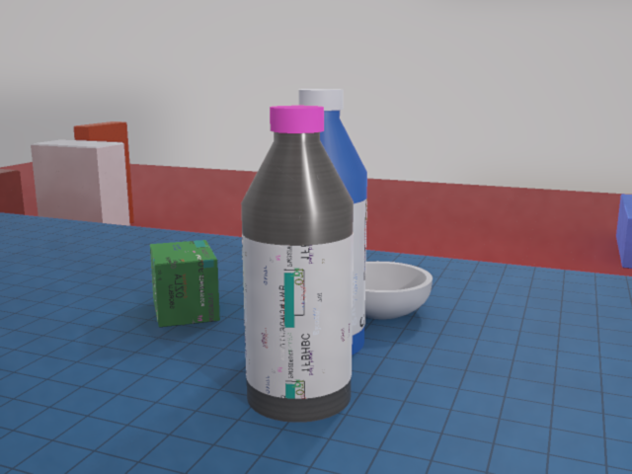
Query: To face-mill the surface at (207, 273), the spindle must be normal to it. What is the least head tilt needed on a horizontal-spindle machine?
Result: 0°.
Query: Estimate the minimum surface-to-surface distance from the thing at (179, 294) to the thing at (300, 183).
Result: 11cm.
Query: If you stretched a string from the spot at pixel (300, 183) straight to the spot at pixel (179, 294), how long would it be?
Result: 20cm.
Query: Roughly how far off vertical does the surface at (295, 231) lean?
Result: 0°.
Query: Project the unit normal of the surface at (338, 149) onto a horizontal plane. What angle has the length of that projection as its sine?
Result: 62°.
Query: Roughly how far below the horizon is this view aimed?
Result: 14°.
